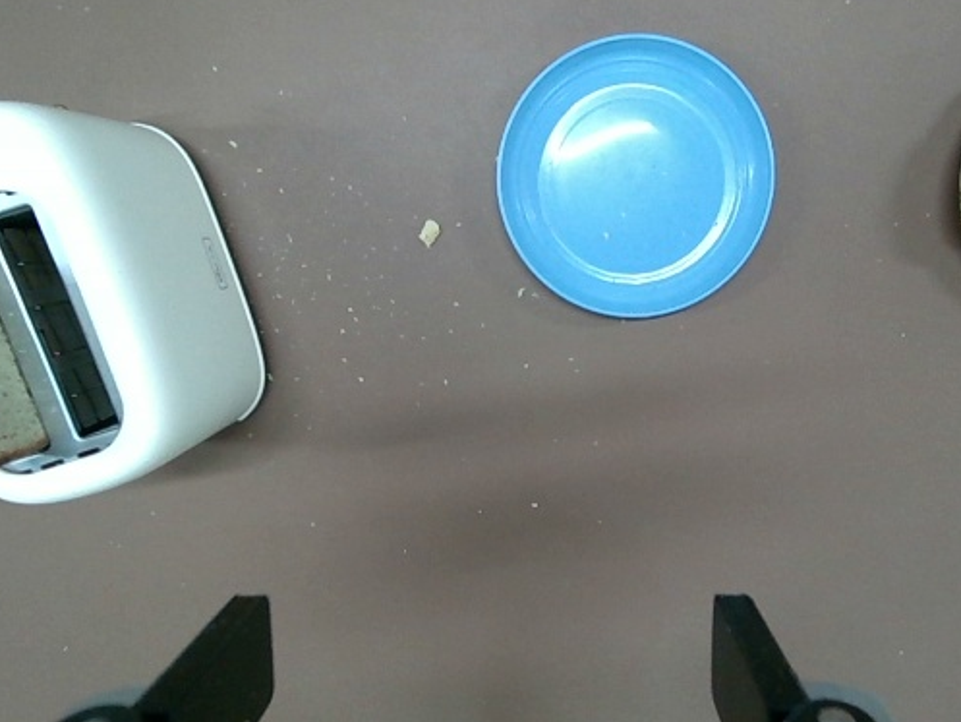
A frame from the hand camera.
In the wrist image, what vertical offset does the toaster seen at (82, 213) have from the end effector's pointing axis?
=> Up: 4.0 inches
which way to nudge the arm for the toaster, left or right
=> Left
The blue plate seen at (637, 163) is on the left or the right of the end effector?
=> Right
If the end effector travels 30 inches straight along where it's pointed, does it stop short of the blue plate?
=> No
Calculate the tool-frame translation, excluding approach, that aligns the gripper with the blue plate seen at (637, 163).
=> Right: 3.1 inches / up: 5.8 inches
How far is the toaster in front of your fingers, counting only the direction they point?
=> Around 9.7 inches
